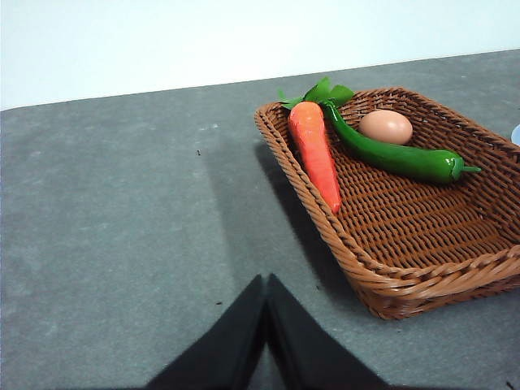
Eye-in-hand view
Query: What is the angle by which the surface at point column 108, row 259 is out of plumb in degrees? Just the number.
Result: 90
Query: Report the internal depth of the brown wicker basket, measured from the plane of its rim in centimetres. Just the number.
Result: 5.5
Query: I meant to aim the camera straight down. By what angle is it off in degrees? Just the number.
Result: 56
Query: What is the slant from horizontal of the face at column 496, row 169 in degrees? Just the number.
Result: 62
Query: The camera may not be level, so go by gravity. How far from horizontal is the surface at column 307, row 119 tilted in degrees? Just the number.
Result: 24
